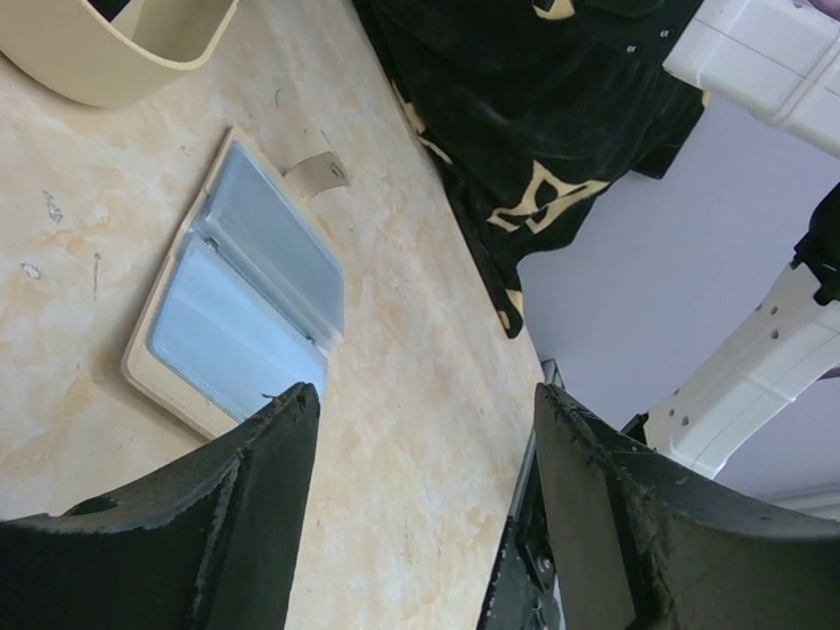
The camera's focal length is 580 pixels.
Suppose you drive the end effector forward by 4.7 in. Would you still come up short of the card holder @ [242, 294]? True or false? false
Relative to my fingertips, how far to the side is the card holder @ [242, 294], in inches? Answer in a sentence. Lining my fingers up with the card holder @ [242, 294] takes a sideways move of 3.2 in left.
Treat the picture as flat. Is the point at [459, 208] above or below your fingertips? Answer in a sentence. The point at [459, 208] appears above the fingertips in the picture.
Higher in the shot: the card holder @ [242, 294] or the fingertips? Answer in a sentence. The card holder @ [242, 294] is higher in the shot.
